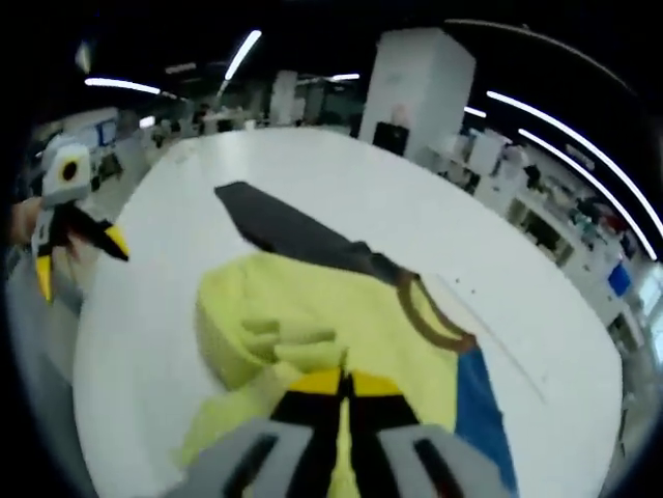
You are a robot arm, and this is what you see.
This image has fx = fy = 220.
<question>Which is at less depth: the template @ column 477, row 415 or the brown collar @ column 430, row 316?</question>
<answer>the template</answer>
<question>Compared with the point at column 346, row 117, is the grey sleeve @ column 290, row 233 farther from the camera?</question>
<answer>no</answer>
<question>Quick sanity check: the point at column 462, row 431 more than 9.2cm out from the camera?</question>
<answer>yes</answer>
